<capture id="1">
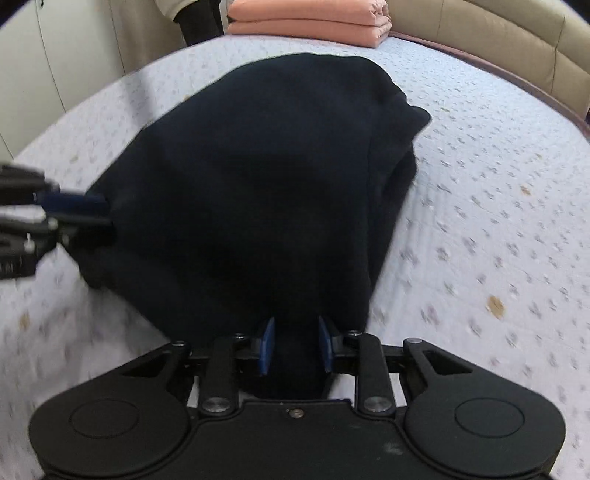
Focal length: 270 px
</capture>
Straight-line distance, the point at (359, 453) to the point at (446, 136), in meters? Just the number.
0.50
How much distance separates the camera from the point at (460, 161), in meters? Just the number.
0.36
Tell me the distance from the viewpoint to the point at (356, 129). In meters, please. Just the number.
0.22
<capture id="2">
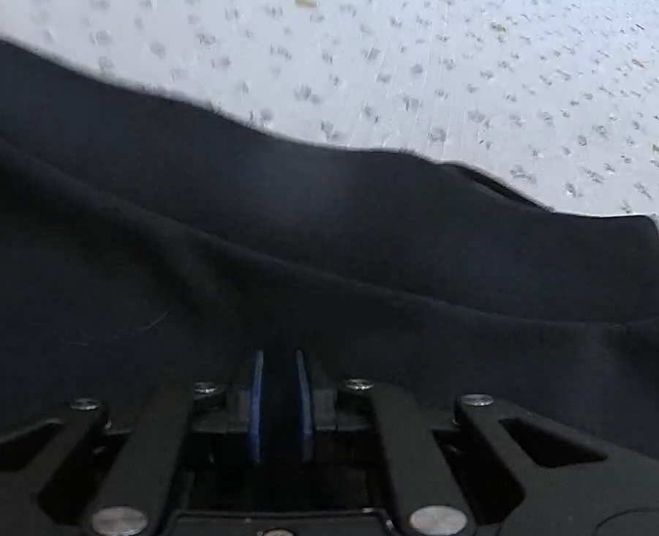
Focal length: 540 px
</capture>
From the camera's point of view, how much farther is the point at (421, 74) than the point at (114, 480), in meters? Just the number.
0.36
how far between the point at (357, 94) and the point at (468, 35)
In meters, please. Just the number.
0.21
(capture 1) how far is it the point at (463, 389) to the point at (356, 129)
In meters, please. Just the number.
0.22
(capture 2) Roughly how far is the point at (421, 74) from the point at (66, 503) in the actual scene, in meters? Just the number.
0.42
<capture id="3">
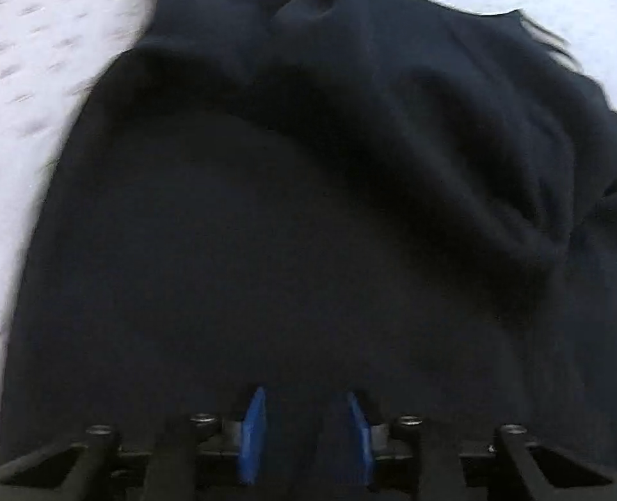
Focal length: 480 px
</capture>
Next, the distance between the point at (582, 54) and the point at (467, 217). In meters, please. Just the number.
0.58
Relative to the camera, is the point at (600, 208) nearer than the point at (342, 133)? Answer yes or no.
no
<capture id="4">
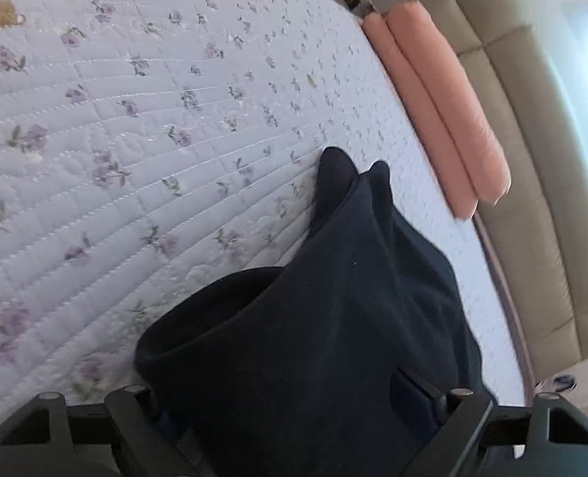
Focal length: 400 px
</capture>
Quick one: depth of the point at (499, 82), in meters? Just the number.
1.41
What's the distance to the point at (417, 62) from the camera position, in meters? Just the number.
0.96
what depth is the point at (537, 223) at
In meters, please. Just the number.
1.51
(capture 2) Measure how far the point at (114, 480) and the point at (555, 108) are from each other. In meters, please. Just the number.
0.49
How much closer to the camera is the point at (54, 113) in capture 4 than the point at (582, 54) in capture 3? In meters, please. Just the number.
0.46
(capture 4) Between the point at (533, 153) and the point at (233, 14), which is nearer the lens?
point at (233, 14)
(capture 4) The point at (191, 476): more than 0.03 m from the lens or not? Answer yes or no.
yes
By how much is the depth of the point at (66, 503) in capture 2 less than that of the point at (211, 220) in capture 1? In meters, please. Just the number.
0.10
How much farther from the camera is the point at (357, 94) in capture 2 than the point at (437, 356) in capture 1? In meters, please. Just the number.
0.30
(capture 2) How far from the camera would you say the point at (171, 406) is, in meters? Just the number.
0.08
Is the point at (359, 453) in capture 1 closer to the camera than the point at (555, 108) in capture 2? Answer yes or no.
yes
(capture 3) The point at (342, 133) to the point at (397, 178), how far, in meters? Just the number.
0.04
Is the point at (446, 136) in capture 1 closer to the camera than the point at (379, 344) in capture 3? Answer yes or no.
no
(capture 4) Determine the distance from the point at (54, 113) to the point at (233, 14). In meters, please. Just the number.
0.25
